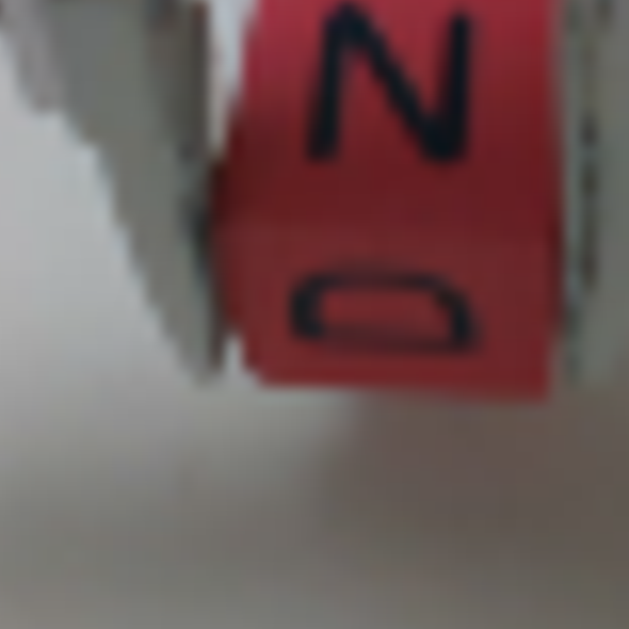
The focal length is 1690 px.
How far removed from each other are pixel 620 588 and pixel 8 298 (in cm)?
9.1

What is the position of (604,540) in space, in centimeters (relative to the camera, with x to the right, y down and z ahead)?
(3.5, 2.8, 20.5)

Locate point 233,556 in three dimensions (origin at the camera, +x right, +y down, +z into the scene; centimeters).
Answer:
(-1.0, 3.0, 21.0)

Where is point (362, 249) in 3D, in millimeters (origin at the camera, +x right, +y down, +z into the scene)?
(6, -7, 194)

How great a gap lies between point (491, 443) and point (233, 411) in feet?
0.11

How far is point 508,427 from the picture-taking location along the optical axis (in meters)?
0.21

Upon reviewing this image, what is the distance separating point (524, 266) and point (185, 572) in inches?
2.25

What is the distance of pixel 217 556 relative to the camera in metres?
0.21

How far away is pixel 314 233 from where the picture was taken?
192mm

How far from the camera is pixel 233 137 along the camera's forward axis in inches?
7.80

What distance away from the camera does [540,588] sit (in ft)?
0.67

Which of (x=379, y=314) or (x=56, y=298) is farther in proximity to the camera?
(x=56, y=298)

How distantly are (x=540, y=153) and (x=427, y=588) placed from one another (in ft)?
0.18

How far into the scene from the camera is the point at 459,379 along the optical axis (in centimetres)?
21.5

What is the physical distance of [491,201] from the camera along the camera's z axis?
0.19 meters

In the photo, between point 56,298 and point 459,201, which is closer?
point 459,201

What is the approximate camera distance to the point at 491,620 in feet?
0.66

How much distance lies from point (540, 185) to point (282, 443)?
0.05m

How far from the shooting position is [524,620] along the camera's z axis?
20.1 centimetres

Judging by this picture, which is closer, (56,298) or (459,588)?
(459,588)

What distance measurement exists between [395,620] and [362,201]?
51 millimetres
